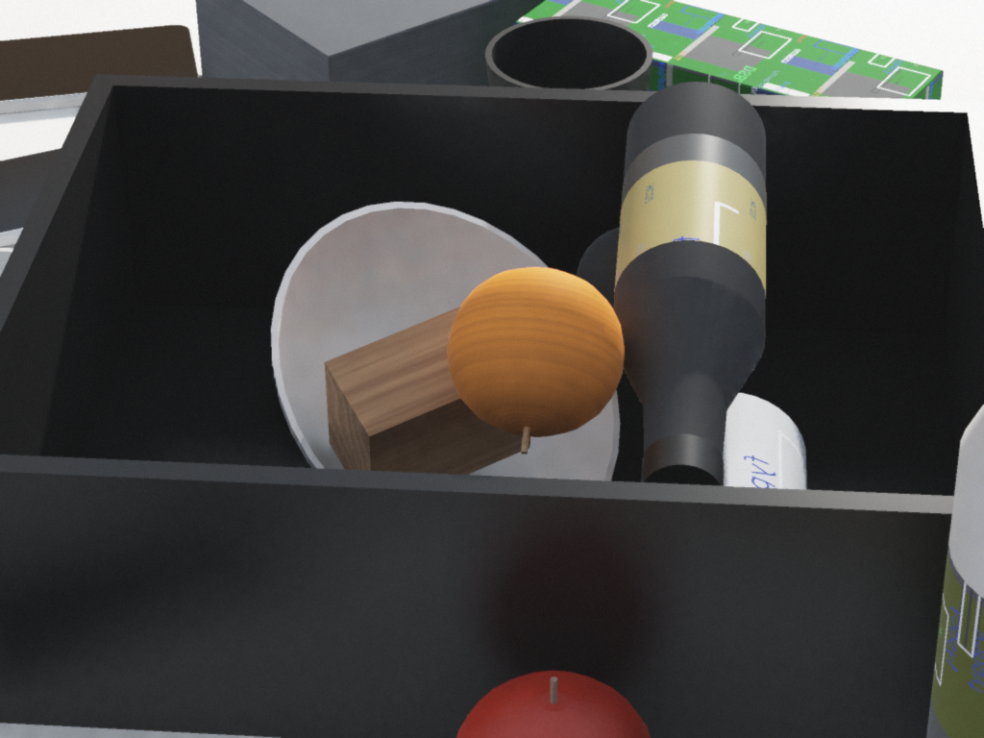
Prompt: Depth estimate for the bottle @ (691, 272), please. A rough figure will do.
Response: about 962mm

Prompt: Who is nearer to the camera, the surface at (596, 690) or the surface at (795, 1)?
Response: the surface at (596, 690)

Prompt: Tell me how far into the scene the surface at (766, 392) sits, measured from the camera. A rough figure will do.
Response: about 1127mm

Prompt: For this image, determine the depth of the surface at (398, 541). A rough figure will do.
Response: about 890mm

